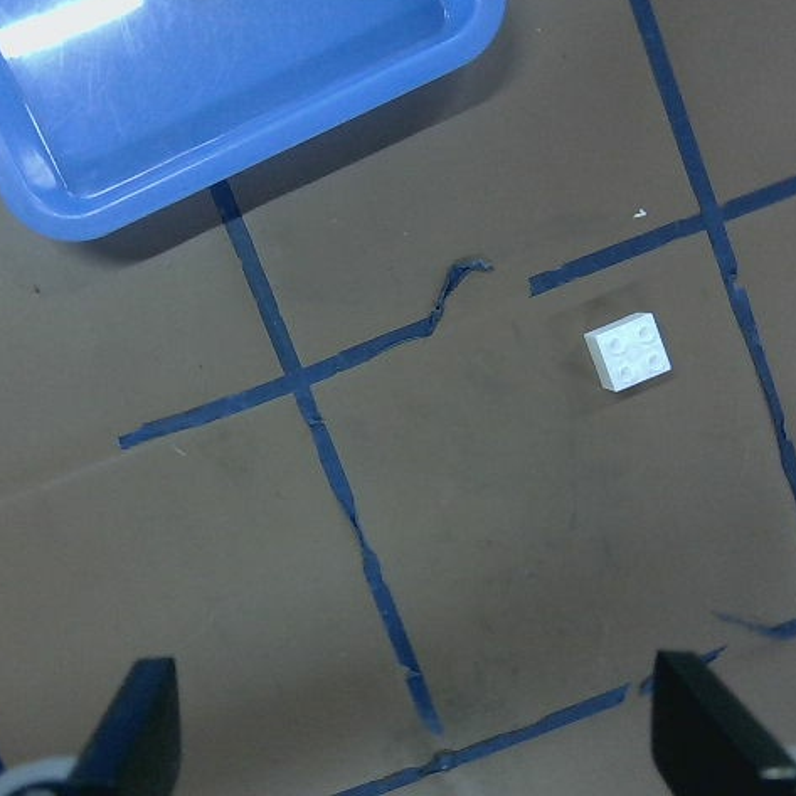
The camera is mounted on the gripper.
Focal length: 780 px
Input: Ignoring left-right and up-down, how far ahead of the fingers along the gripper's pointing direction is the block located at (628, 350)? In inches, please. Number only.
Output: 9.9
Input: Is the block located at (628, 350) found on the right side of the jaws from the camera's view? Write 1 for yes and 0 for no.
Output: 1
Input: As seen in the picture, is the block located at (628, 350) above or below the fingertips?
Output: above
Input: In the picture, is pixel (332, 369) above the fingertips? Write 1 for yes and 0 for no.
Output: 1
